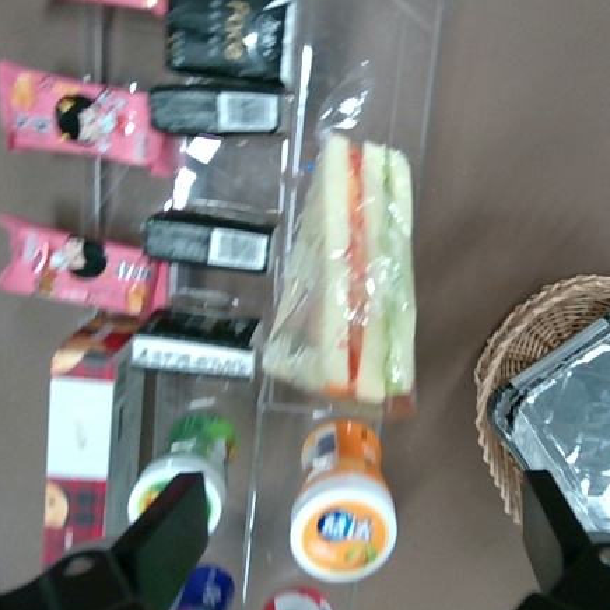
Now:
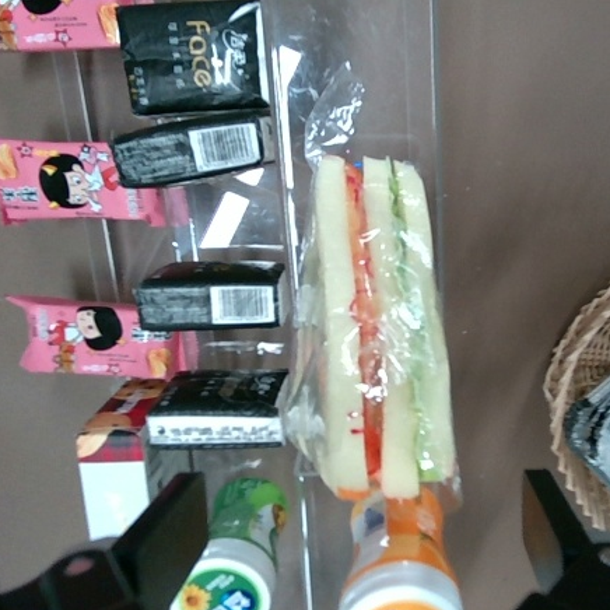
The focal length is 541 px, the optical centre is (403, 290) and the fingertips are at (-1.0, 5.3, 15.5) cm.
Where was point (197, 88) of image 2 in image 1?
[227, 60]
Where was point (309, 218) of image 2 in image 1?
[312, 183]
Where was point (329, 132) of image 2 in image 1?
[339, 116]
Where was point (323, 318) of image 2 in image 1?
[321, 260]
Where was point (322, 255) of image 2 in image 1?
[325, 210]
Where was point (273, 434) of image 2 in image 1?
[244, 369]
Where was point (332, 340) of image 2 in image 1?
[328, 276]
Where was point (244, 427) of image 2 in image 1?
[219, 359]
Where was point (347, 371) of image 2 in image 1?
[338, 301]
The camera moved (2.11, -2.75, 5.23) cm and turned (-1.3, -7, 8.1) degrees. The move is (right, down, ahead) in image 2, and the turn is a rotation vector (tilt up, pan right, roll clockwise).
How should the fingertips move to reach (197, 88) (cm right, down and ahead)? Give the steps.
Match in image 1: (227, 60)
Lens distortion: small
Corrected for the turn = (227, 60) rotated by (1.3, 7, -8.1) degrees = (266, 76)
Disparity in x = 266 - 197 = 69 px
Pixels from centre = 266 - 403 = -137 px
Depth = (focal length * move right - pixels from centre * move ahead) / disparity = (541 * 2.11 - (-137) * 5.23) / 69 = (1141.51 - (-716.51)) / 69 = 1858.02 / 69 = 26.9 cm
Right of the camera: about -10.4 cm
Down from the camera: about -10.2 cm
Offset = (right, down, depth) - fingertips = (-10.4, -10.2, 26.9) - (-1.0, 5.3, 15.5) = (-9.4, -15.5, 11.4) cm
Would the fingertips close on that exact spot? no
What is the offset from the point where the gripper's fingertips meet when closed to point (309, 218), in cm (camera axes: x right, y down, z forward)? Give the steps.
Match in image 1: (312, 183)
Lens distortion: small
Corrected for the turn = (312, 183) rotated by (1.3, 7, -8.1) degrees = (364, 181)
Disparity in x = 364 - 309 = 55 px
Pixels from centre = 364 - 403 = -39 px
Depth = (focal length * move right - pixels from centre * move ahead) / disparity = (541 * 2.11 - (-39) * 5.23) / 55 = (1141.51 - (-203.97)) / 55 = 1345.48 / 55 = 24.5 cm
Right of the camera = (x - centre x) * depth / focal length = (309 - 403) * 24.5 / 541 = -4.3 cm
Down from the camera = (y - centre y) * depth / focal length = (218 - 290) * 24.5 / 541 = -3.3 cm
Offset = (right, down, depth) - fingertips = (-4.3, -3.3, 24.5) - (-1.0, 5.3, 15.5) = (-3.3, -8.6, 9.0) cm
Would the fingertips close on that exact spot? no
